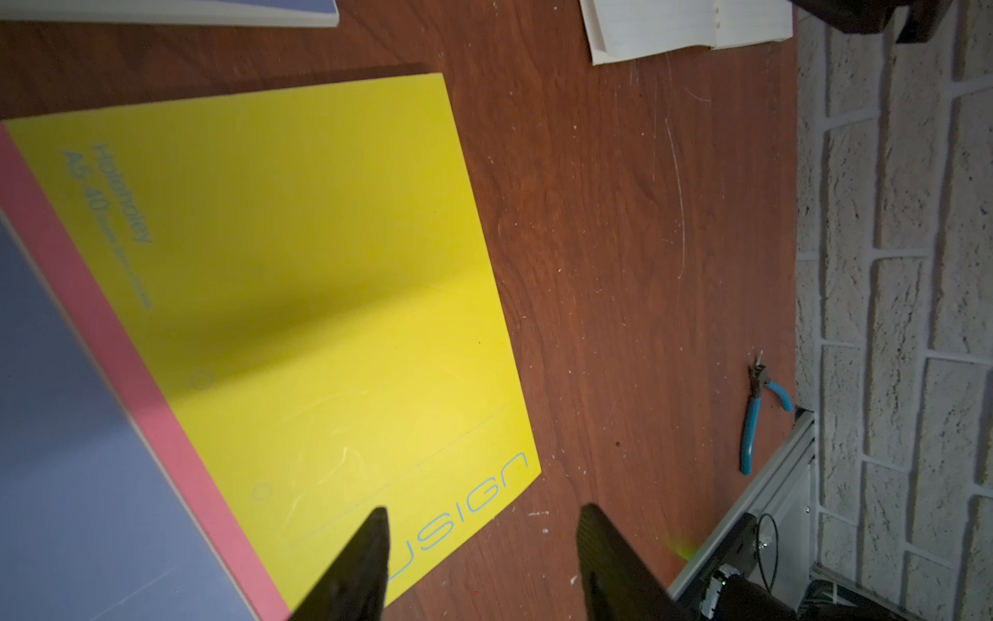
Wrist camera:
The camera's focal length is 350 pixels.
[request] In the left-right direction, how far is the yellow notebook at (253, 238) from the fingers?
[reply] I'd say 3.5 inches to the left.
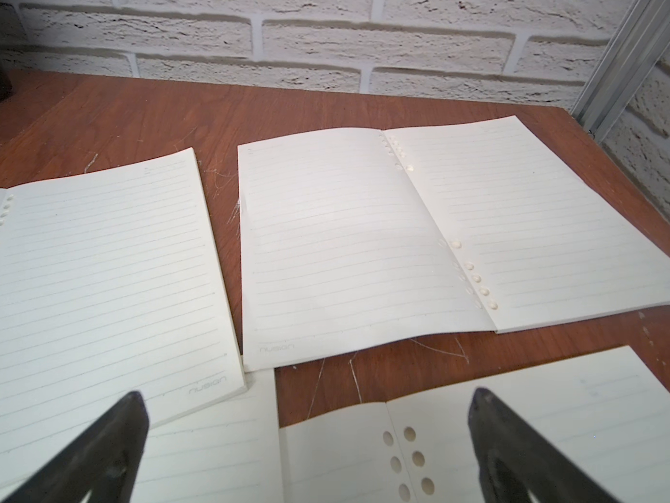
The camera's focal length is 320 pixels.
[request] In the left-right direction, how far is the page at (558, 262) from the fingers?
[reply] I'd say 6.5 inches to the right.
